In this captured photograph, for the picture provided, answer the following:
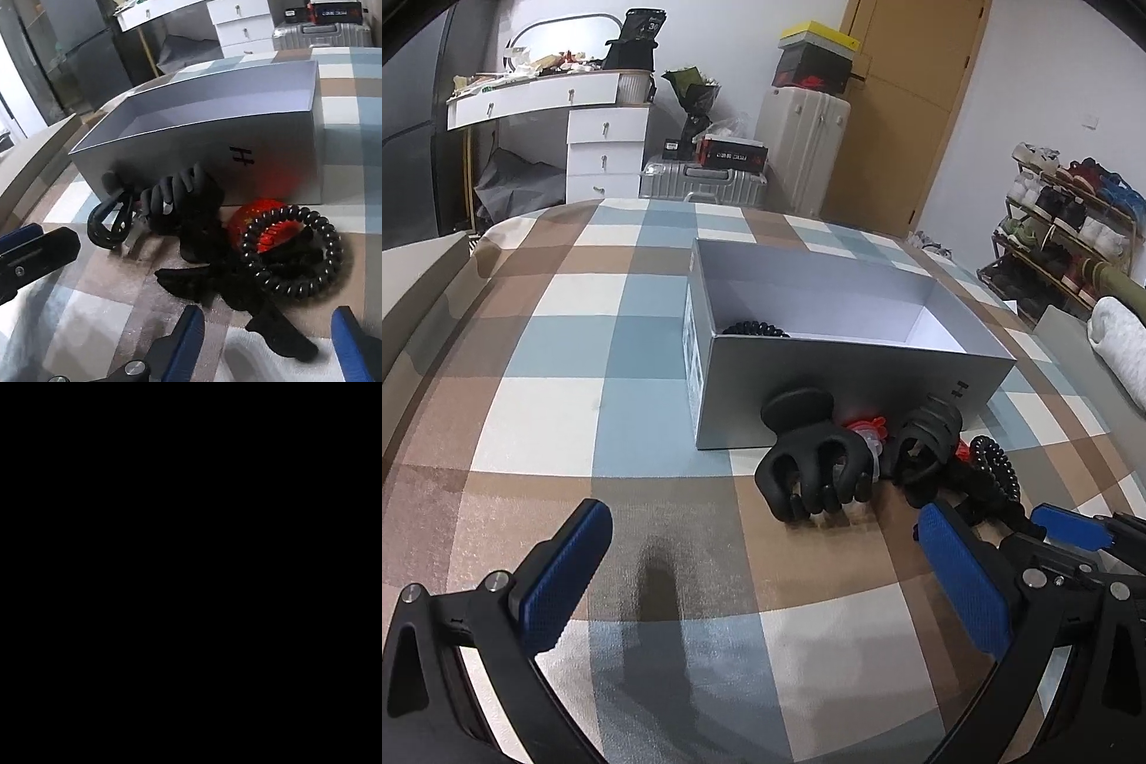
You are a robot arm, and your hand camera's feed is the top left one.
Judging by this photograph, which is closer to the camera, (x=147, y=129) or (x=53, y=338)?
(x=53, y=338)

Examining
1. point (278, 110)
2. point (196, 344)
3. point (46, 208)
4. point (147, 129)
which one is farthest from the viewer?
point (46, 208)

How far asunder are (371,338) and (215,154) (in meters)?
0.127

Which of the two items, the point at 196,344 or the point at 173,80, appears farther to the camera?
the point at 173,80

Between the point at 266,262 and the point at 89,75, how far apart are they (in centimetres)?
224.9

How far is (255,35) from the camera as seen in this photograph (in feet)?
4.735

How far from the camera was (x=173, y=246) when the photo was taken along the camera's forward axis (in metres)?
0.184

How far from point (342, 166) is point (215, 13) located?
1.597 metres

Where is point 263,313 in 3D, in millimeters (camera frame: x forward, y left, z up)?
(115, -31, -54)

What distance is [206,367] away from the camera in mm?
115

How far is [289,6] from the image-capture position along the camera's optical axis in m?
1.537

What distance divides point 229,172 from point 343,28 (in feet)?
4.158

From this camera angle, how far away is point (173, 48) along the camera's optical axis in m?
1.892

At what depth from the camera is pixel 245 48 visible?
1518 millimetres

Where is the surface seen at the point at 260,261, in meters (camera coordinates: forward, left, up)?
(0.130, -0.033, -0.034)

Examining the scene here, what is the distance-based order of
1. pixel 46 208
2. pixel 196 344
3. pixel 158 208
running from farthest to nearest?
pixel 46 208, pixel 158 208, pixel 196 344

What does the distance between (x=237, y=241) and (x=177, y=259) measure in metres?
0.042

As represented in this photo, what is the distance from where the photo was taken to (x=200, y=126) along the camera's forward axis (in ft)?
0.512

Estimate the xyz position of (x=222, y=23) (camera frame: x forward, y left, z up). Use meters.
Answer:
(1.449, -0.109, 0.985)

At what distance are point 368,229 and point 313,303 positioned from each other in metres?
0.056

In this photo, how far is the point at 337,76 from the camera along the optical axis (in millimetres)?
307

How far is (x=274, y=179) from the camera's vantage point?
0.532 feet
